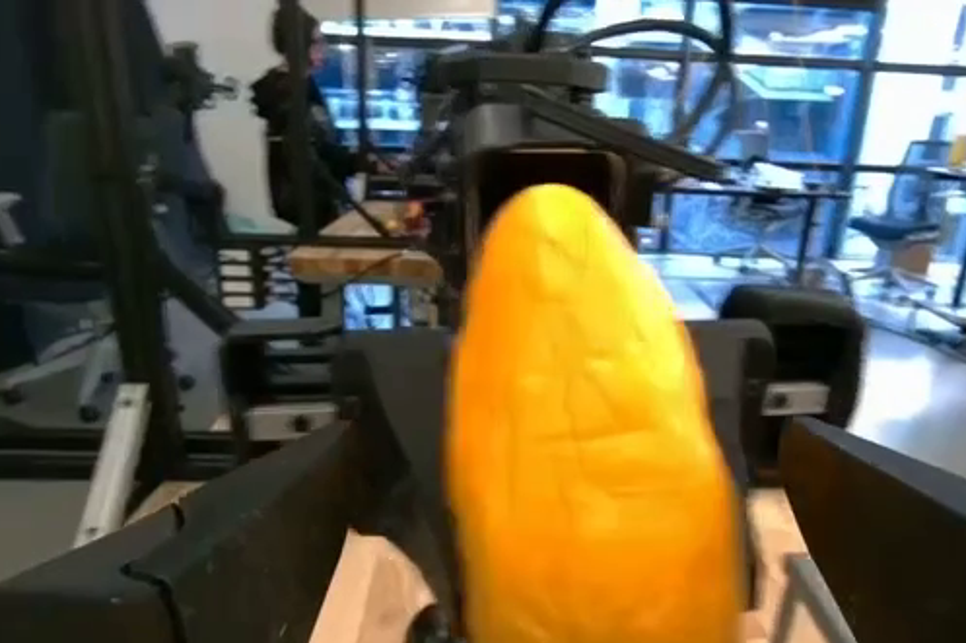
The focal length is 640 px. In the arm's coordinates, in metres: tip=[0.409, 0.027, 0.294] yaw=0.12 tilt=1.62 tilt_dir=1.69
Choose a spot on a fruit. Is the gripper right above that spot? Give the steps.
Fruit: pixel (587, 467)
Where the gripper would land: (587, 454)
Gap right in the image: about -0.002 m
Gap up in the image: about -0.014 m
Image right, in the arm's axes = (cos(yaw), sin(yaw)) = (cos(0.12), sin(0.12)) = (0.993, 0.120)
Image up, in the arm's axes = (-sin(yaw), cos(yaw)) = (-0.120, 0.993)
Move = gap right * image right + gap up * image up = -0.002 * (0.993, 0.120) + (-0.014) * (-0.120, 0.993) = (0.000, -0.014) m
Target = tip + move = (0.409, 0.027) + (0.000, -0.014) = (0.409, 0.013) m
Length of the move = sqrt(0.000^2 + (-0.014)^2) = 0.014 m
Lined up (within 0.02 m)? 0.014 < 0.02, so yes
